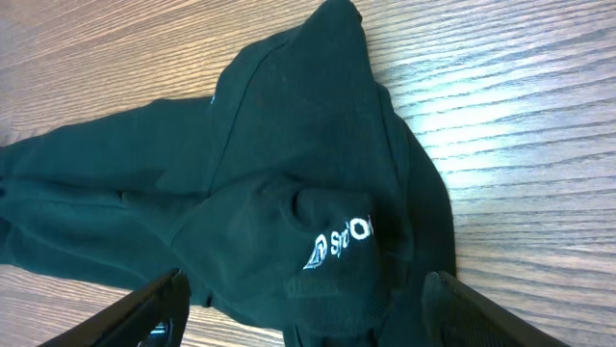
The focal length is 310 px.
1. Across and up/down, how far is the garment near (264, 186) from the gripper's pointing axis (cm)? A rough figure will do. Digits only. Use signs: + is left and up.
(3, -2)
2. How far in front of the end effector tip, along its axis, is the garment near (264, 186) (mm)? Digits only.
111
